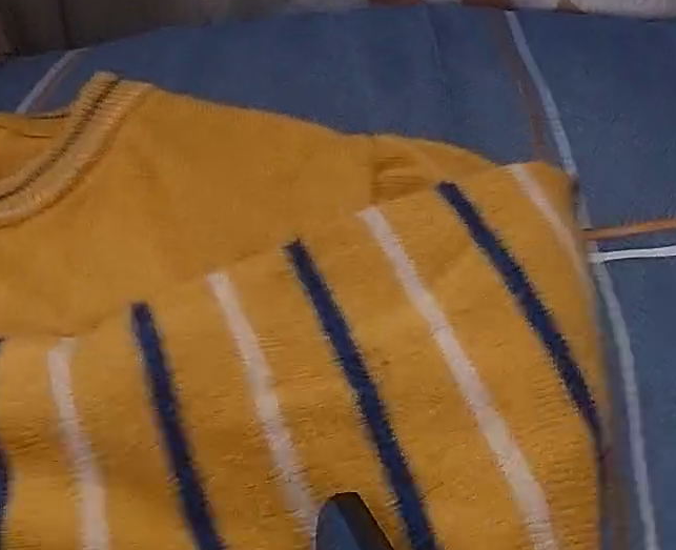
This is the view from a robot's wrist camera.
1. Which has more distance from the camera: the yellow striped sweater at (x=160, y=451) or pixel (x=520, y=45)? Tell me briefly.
Probably pixel (x=520, y=45).
